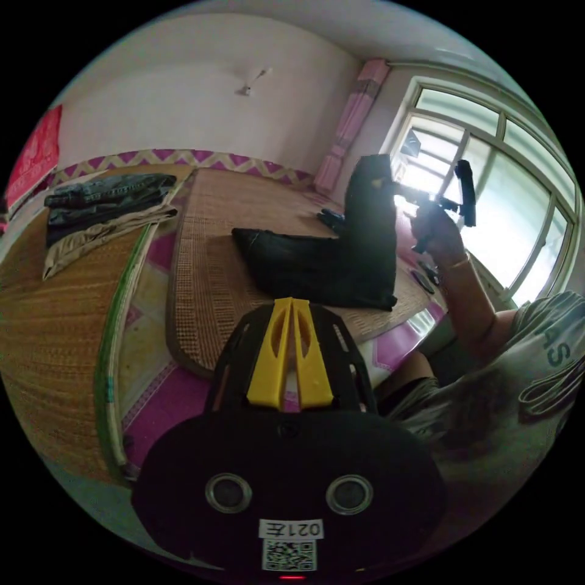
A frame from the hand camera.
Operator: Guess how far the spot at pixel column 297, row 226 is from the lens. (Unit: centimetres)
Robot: 70.5 centimetres
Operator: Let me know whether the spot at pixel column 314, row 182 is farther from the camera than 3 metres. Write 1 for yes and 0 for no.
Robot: 0
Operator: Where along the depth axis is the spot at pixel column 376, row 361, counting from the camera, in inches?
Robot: 13.0 inches
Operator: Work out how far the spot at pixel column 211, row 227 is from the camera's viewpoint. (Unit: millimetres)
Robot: 459 millimetres
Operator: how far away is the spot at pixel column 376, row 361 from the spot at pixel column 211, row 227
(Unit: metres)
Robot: 0.561 metres
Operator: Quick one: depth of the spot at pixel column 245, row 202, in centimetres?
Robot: 73.9 centimetres
